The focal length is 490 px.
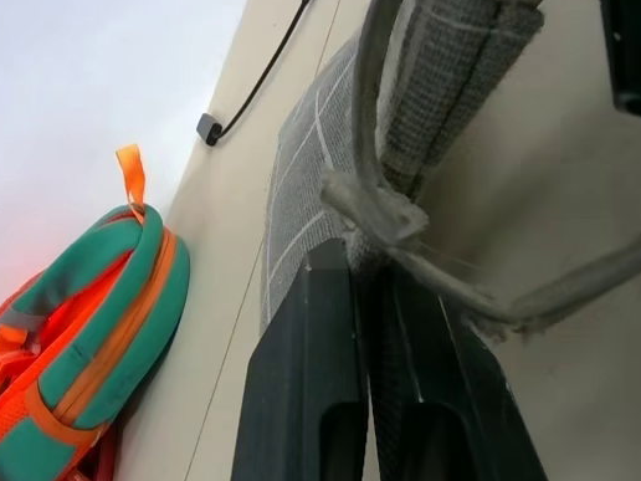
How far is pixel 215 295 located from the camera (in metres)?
0.31

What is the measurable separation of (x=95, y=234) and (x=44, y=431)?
149 mm

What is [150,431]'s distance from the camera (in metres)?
0.32

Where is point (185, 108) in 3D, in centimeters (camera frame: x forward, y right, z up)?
(56.4, -15.7, 15.4)

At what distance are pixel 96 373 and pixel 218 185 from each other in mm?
171

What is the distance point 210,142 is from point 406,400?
0.46 m

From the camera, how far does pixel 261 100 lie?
15.66 inches

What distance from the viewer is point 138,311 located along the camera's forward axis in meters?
0.34

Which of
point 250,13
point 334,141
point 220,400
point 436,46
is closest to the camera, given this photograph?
point 436,46

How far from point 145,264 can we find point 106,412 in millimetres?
107

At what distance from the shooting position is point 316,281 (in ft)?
0.23

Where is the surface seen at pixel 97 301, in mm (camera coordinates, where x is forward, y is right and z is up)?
(374, -171, -47)

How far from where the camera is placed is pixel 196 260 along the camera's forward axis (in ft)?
1.24

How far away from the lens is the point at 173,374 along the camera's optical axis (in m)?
0.33

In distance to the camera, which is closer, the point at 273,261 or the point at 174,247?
the point at 273,261

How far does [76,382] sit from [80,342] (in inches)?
1.07

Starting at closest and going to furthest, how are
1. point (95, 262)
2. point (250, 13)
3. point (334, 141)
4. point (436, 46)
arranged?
1. point (436, 46)
2. point (334, 141)
3. point (95, 262)
4. point (250, 13)

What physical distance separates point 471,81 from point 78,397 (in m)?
0.35

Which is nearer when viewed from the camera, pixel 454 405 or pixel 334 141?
pixel 454 405

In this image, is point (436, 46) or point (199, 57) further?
point (199, 57)

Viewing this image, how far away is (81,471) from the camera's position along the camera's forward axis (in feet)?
1.19

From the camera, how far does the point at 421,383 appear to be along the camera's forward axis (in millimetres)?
61

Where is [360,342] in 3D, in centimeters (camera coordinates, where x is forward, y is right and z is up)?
(6.4, 0.5, -1.3)
